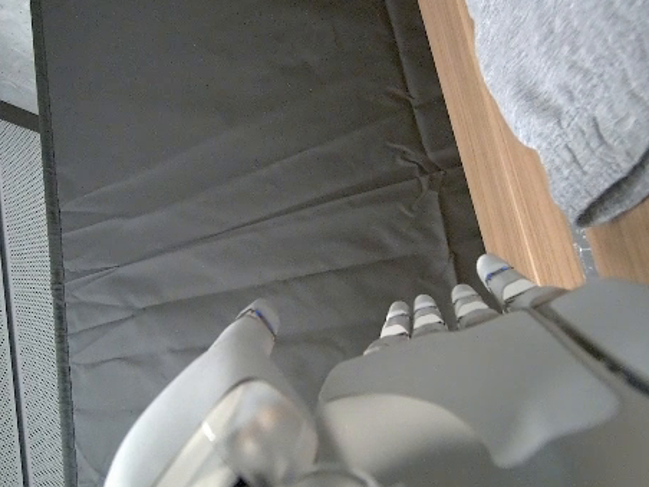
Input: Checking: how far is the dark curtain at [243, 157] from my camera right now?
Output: Roughly 22.8 in.
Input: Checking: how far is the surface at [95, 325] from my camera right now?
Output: Roughly 24.5 in.
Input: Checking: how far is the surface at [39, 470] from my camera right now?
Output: Roughly 45.8 in.
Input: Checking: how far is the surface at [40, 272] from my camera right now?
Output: Roughly 51.7 in.
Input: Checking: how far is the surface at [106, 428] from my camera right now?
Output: Roughly 23.1 in.
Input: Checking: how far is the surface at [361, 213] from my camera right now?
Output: Roughly 20.1 in.
